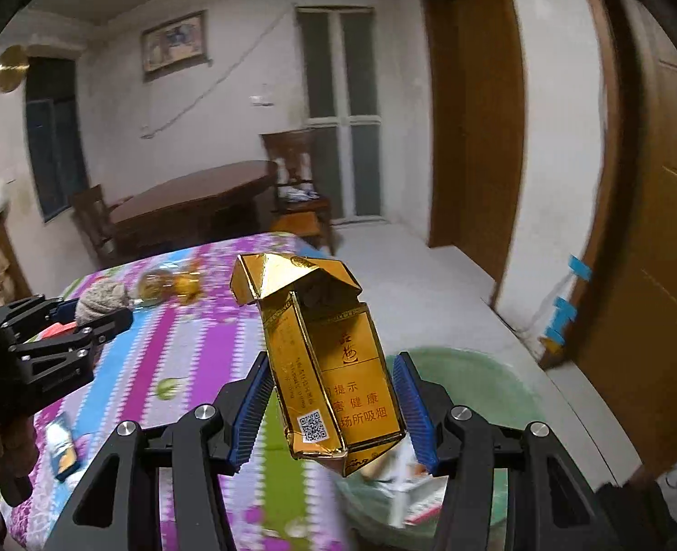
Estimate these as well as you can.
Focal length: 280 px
Between the point at (248, 470) and the point at (420, 154), the more distant from the lens is the point at (420, 154).
From the look of it, the point at (227, 148) is 204 centimeters from the camera.
The point at (248, 470) lies at a distance from the point at (352, 74) of about 261 centimeters.
Of the point at (322, 132) and the point at (148, 389), the one nearer the lens is the point at (148, 389).
The range from the camera to the point at (352, 74) is 197 centimeters.
